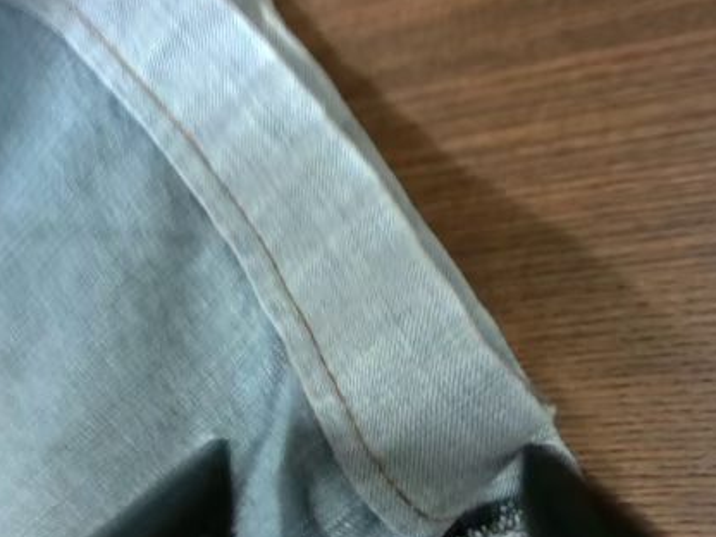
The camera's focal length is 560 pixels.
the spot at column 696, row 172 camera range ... 0.107 m
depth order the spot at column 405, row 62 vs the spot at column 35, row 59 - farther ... the spot at column 35, row 59
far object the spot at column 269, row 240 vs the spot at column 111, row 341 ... the spot at column 111, row 341
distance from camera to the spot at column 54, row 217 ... 0.148 m
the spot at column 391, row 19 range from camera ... 0.122 m
